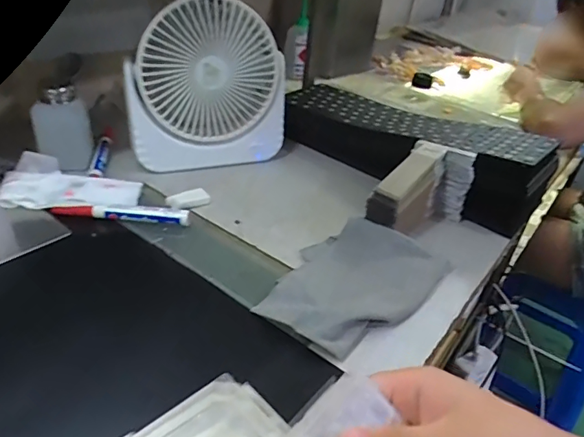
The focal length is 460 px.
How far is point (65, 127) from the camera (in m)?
0.543
